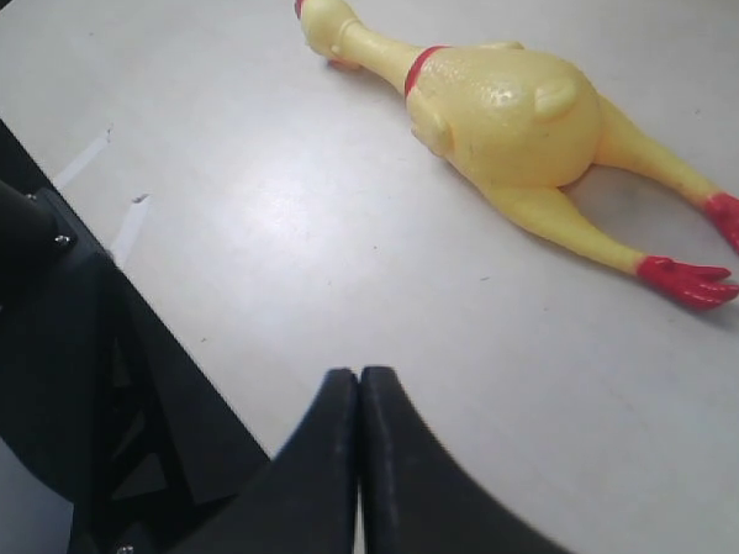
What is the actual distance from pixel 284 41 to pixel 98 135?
20.5 cm

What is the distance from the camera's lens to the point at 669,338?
0.32 metres

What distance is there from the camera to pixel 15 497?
35.0cm

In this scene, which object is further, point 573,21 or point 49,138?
point 49,138

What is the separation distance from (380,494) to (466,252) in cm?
31.5

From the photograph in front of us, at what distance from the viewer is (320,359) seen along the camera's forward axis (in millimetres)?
388

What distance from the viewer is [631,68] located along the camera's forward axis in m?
0.40

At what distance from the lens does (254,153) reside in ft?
1.62

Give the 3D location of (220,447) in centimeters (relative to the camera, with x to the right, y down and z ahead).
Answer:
(-10.6, 12.0, 43.7)

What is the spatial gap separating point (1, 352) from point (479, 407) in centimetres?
35.6

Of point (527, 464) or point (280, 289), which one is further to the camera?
point (280, 289)

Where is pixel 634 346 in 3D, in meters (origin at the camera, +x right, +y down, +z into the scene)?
(0.138, 0.036, 0.324)

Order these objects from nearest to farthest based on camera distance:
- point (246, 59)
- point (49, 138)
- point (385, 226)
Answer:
1. point (385, 226)
2. point (246, 59)
3. point (49, 138)

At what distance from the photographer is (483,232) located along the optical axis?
0.39m

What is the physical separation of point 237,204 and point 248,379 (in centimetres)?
14.7

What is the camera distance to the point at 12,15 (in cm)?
77.9

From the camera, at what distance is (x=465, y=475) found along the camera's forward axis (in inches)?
3.10

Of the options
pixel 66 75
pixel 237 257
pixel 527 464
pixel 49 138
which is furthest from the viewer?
pixel 66 75

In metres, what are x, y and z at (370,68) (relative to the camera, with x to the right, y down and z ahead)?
(0.001, -0.153, 0.440)

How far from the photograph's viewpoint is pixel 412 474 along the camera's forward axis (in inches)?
3.13

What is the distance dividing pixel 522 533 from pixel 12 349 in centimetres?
48.2

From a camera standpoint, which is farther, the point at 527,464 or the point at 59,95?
the point at 59,95

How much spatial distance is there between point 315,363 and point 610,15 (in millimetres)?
317
